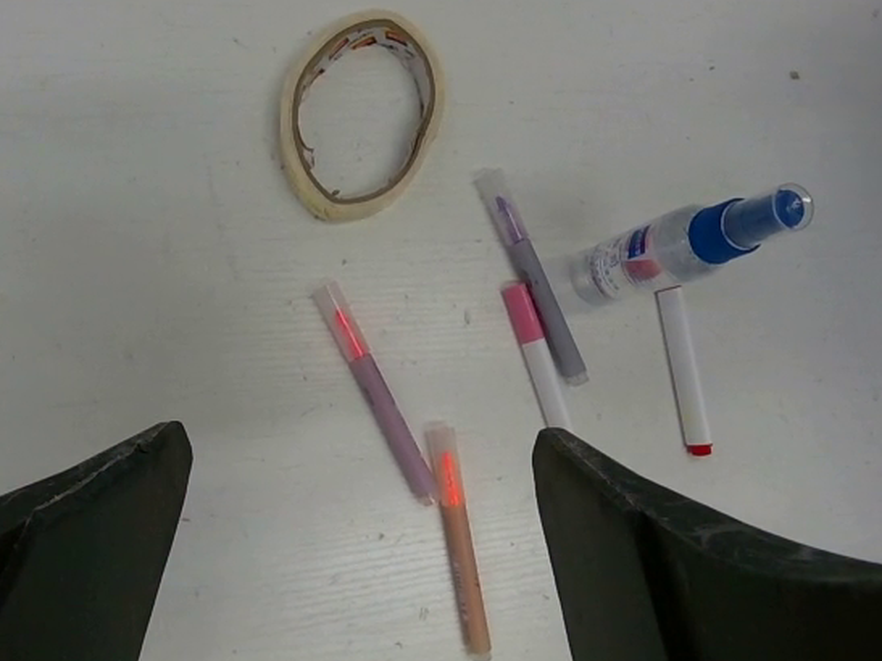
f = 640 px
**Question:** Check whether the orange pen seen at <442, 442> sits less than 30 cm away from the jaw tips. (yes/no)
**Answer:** Yes.

